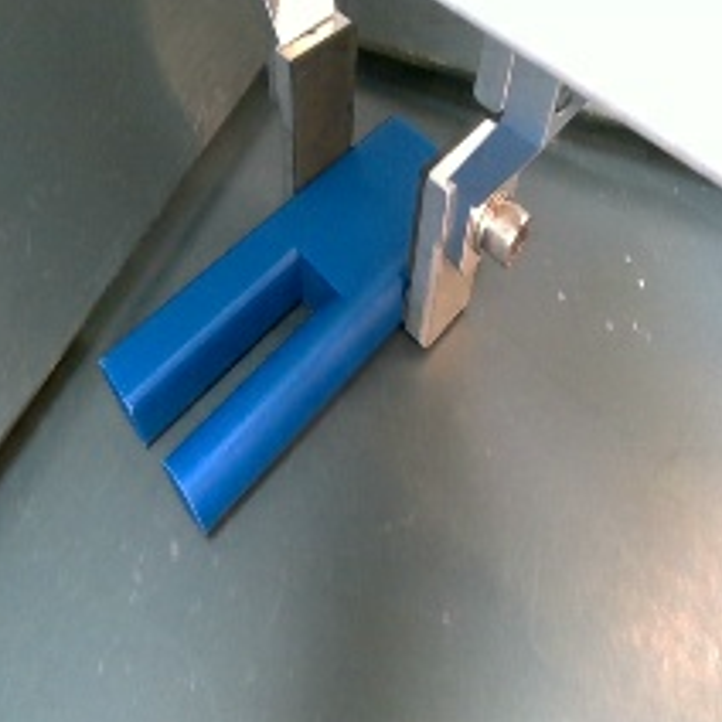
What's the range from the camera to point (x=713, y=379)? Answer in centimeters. 14.0 cm.
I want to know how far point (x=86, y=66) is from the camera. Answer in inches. 5.4 in.
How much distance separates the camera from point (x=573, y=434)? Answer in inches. 5.2 in.
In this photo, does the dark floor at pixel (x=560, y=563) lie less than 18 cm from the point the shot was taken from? Yes.
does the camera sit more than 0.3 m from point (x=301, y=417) No.
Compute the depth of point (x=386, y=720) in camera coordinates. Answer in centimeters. 10.2 cm.
